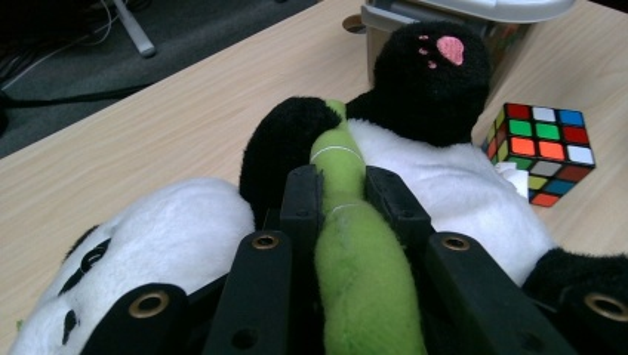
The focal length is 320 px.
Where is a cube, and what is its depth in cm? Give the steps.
Pixel: (536, 138)
Opposite edges: (505, 104), (578, 180)
Span in pixels = √((578 - 505)² + (180 - 104)²) = 105 px
Actual span ≈ 7.5 cm
Depth = focal length · actual span / span in pixels = 320 · 7.5 / 105 = 22.9 cm
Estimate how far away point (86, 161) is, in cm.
32.9
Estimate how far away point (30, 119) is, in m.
1.313
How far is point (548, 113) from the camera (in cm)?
24.8
